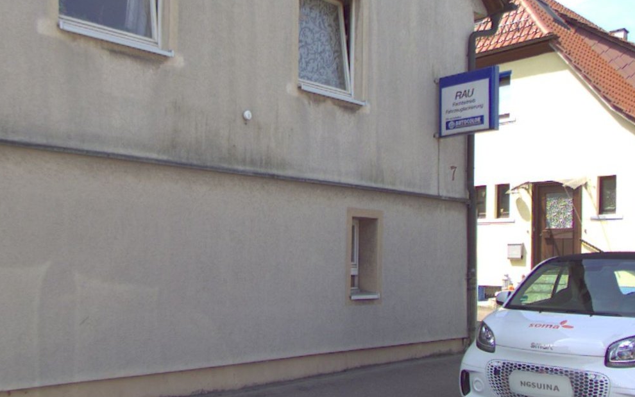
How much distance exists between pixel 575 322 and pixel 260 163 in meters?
3.22

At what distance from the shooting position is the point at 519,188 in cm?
1712

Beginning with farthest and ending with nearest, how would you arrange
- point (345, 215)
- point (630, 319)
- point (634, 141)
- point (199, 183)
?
1. point (634, 141)
2. point (345, 215)
3. point (199, 183)
4. point (630, 319)

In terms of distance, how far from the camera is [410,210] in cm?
853

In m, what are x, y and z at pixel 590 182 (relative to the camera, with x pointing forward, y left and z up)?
(16.05, -6.20, 0.31)

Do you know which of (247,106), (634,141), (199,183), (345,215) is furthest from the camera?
(634,141)

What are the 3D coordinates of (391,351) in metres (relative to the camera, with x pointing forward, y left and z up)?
(8.20, -0.91, -1.86)

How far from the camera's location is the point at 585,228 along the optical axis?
52.4 feet

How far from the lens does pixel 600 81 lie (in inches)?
629

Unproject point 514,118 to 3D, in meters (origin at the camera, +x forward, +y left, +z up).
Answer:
(17.44, -4.89, 1.92)

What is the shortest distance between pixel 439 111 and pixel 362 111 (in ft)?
5.44

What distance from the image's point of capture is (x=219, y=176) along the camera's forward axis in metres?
6.22

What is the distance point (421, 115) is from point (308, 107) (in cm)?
216

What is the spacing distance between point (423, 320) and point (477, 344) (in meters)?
2.58

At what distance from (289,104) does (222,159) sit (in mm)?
1171

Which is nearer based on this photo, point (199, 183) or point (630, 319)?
point (630, 319)

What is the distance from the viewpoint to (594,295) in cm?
726

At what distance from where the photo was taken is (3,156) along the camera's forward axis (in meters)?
4.64

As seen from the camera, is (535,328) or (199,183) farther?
(199,183)

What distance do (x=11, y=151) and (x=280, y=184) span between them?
292cm

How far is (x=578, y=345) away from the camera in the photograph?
5.35 m

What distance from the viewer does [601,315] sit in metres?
5.61

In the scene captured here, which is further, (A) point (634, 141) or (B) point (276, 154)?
(A) point (634, 141)
